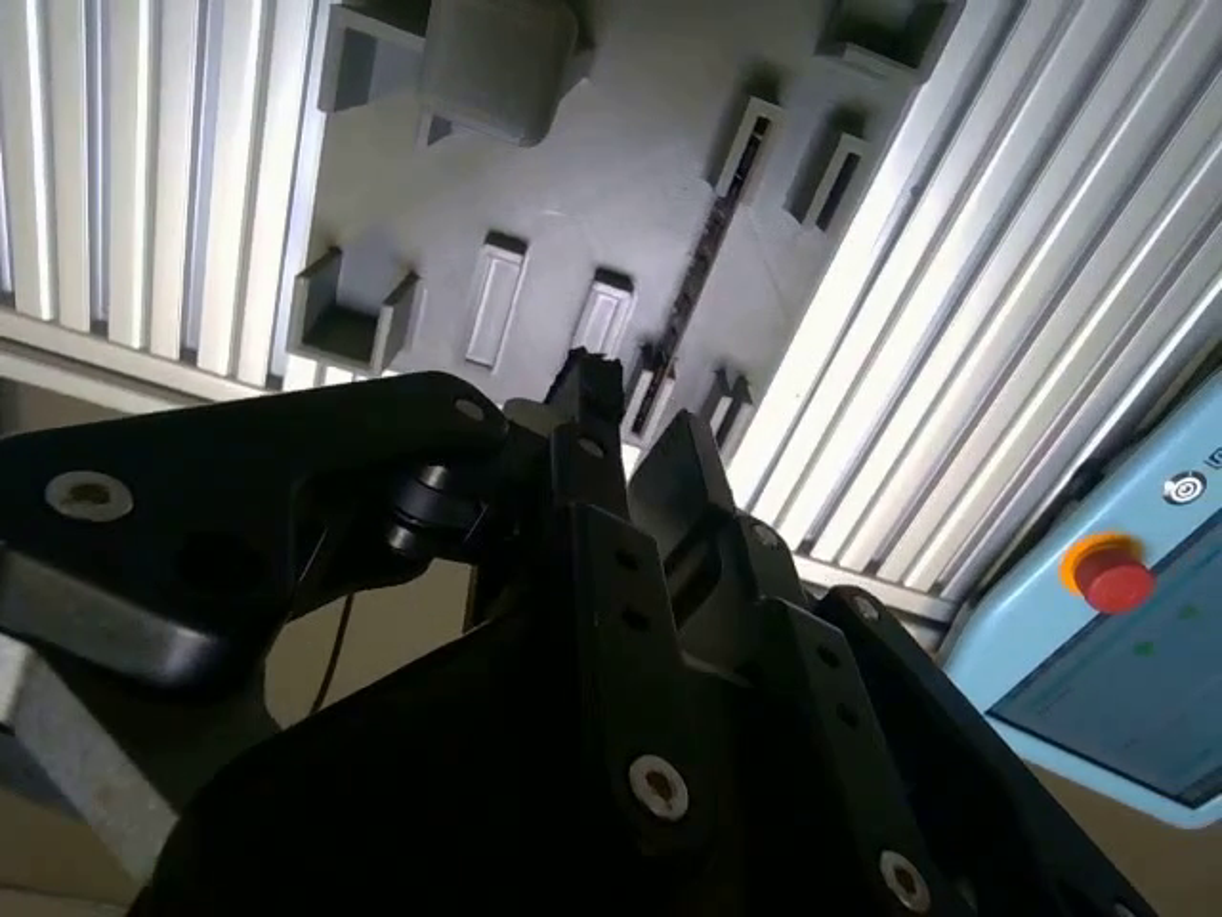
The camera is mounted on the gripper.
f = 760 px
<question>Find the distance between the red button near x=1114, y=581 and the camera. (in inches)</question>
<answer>13.3 in, roughly.</answer>
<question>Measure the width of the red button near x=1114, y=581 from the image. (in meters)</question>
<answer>0.029 m</answer>
